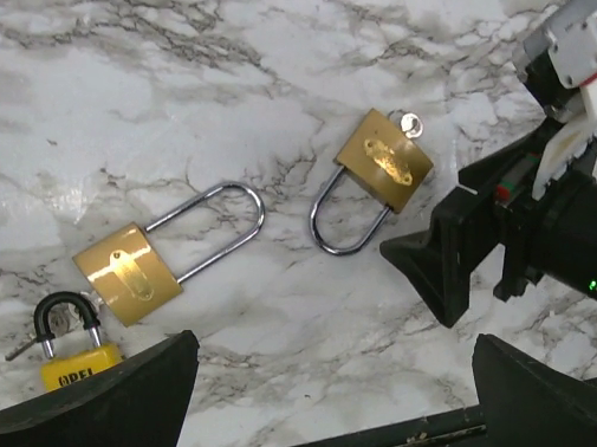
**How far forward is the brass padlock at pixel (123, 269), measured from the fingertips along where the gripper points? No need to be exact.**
~5 in

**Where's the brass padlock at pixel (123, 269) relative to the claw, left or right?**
Left

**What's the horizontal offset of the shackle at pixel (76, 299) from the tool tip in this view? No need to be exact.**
7 in left

